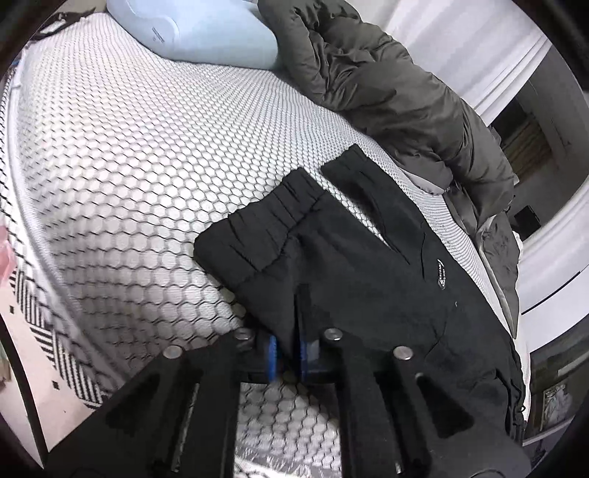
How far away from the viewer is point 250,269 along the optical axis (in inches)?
5.28

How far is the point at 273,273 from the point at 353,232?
0.328 ft

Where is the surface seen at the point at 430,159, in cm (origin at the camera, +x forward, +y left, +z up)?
(58.3, -46.0, 25.8)

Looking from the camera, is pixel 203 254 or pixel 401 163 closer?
pixel 203 254

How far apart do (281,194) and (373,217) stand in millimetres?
143

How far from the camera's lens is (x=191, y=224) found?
5.81 inches

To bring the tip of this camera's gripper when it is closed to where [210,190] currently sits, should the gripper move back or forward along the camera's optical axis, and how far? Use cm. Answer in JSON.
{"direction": "forward", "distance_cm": 4.3}

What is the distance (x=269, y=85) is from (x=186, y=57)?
19.5cm

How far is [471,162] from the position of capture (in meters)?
0.627

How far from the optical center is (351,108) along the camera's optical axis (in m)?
0.503

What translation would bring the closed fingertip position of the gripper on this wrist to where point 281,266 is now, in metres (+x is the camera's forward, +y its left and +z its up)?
(0.010, 0.003, 0.019)

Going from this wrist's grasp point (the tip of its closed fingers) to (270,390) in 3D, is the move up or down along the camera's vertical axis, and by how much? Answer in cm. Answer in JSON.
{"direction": "down", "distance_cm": 5.9}

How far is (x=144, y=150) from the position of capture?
154mm

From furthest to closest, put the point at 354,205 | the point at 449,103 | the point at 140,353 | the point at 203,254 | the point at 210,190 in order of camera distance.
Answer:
the point at 449,103, the point at 354,205, the point at 210,190, the point at 203,254, the point at 140,353

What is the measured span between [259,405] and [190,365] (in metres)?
0.072

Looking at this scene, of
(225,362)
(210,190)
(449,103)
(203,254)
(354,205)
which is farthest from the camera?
(449,103)

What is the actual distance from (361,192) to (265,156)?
0.412ft

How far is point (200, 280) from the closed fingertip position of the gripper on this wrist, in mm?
54

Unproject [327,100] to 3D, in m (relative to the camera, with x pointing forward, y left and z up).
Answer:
(0.494, -0.107, 0.359)

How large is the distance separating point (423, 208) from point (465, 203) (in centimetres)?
33.7

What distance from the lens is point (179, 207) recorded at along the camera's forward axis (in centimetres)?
14.8

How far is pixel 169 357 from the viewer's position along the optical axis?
64mm

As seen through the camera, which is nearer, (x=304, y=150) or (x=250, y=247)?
(x=250, y=247)

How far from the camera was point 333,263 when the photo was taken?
0.575 feet

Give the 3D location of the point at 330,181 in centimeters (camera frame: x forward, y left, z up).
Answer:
(27.7, -5.6, 7.5)

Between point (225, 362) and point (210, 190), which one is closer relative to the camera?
point (225, 362)

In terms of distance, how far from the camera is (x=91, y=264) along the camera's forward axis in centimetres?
9.4
